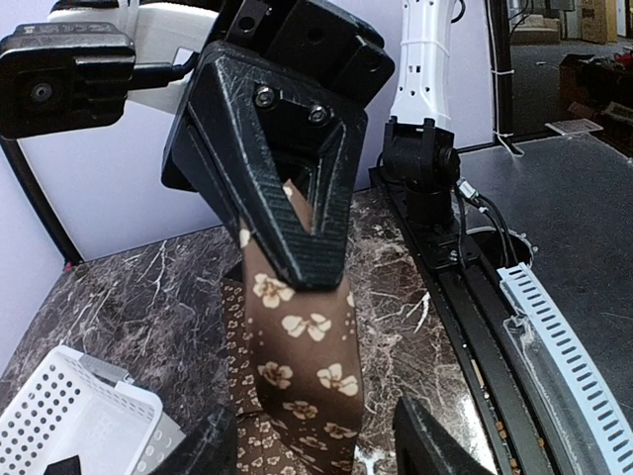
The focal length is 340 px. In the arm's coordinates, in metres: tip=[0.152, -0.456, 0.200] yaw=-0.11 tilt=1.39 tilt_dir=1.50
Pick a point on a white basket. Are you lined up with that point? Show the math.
White basket: pixel (66, 415)
Where the gripper would land, going straight down: (316, 418)
Gap right in the image ≈ -0.343 m
Gap up in the image ≈ 0.081 m
Image right, in the arm's axes = (cos(yaw), sin(yaw)) = (cos(-0.11), sin(-0.11)) = (0.994, -0.110)
Image up, in the arm's axes = (-sin(yaw), cos(yaw)) = (0.110, 0.994)
Move = gap right · image right + gap up · image up = -0.343 · (0.994, -0.110) + 0.081 · (0.110, 0.994) = (-0.332, 0.118) m
Target = tip + move = (0.152, -0.456) + (-0.332, 0.118) = (-0.180, -0.338) m
Length of the move = √((-0.332)² + 0.118²) = 0.352 m
Lined up (within 0.02 m)? 0.352 ≥ 0.02, so no
